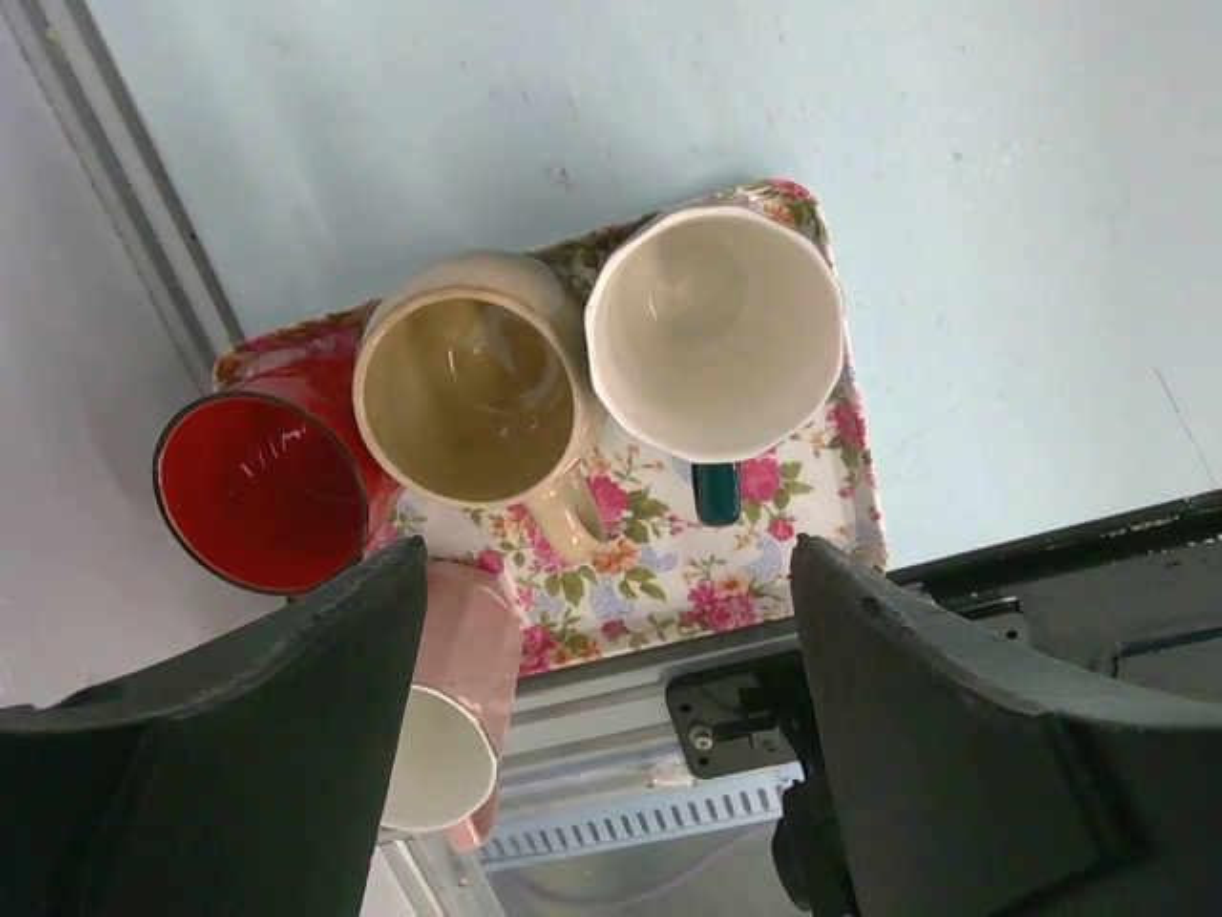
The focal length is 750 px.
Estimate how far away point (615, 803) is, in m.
0.458
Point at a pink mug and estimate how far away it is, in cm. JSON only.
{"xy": [461, 702], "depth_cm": 29.4}
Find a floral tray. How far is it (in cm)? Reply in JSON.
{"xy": [669, 581], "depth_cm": 39.7}
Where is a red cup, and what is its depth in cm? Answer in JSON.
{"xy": [273, 491], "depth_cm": 34.9}
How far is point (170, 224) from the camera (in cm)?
34.3
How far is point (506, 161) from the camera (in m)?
0.326
